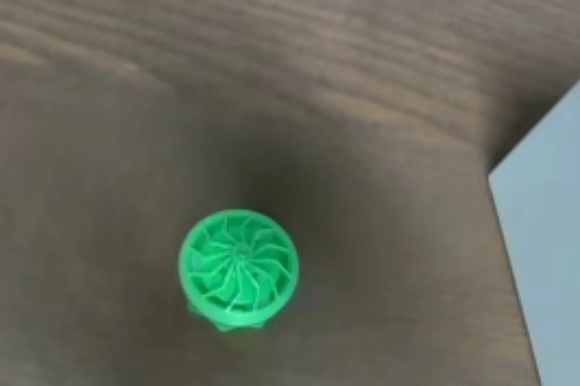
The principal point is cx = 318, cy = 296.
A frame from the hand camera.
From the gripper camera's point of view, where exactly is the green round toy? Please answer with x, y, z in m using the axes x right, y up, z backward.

(-0.035, 0.014, -0.300)

